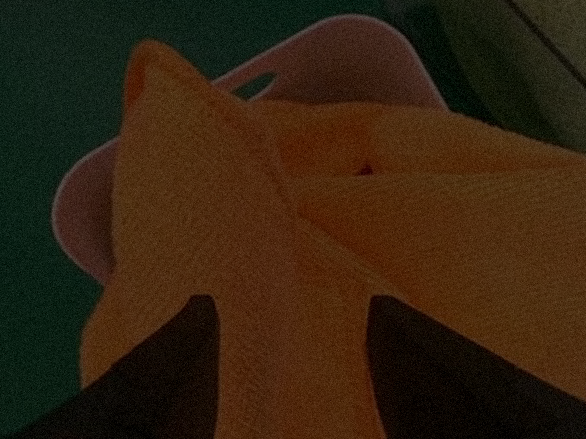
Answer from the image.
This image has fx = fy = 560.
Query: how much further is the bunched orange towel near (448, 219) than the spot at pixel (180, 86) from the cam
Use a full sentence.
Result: How much farther the bunched orange towel near (448, 219) is than the spot at pixel (180, 86) from the camera: 0.039 metres.
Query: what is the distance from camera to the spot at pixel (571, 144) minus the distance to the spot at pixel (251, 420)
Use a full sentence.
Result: Seen from the camera, the spot at pixel (571, 144) lies further off than the spot at pixel (251, 420) by about 0.116 metres.
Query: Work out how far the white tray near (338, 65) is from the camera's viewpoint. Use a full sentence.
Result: The white tray near (338, 65) lies at roughly 0.213 metres from the camera.
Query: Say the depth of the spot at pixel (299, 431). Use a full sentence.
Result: The spot at pixel (299, 431) lies at roughly 0.138 metres from the camera.
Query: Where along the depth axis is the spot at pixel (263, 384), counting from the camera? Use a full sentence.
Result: The spot at pixel (263, 384) appears at a camera distance of 0.130 metres.
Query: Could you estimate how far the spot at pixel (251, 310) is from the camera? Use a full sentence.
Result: The camera sees the spot at pixel (251, 310) at a depth of 0.130 metres.
